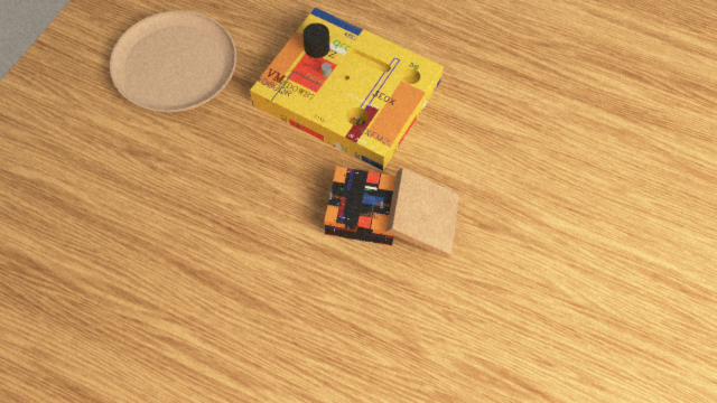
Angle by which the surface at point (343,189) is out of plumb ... 90 degrees
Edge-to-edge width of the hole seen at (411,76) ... 2.1 centimeters
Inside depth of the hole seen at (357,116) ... 2.3 centimeters
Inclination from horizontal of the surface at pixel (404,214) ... 31 degrees
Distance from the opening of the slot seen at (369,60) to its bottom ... 0.8 centimeters
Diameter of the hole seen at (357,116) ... 2.4 centimeters
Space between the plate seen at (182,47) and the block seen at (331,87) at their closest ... 3.6 centimeters
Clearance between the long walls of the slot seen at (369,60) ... 1.2 centimeters
